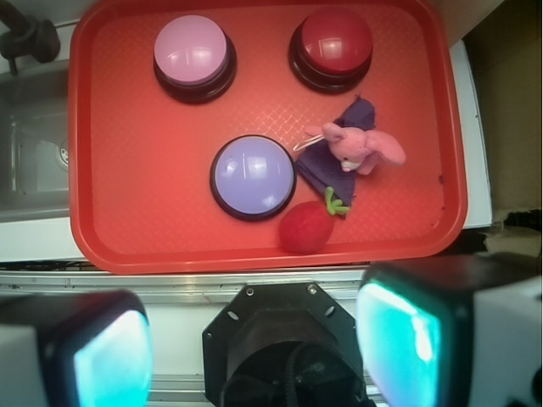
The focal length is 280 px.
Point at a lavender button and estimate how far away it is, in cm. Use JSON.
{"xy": [252, 175], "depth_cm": 25.6}
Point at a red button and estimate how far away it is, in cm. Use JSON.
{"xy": [331, 43], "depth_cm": 26.8}
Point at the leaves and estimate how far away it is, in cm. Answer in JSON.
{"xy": [335, 204], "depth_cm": 25.6}
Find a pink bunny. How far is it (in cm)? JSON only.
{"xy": [361, 147], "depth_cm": 24.6}
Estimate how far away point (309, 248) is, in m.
0.255
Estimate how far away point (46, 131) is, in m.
0.288
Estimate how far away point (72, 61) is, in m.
0.278
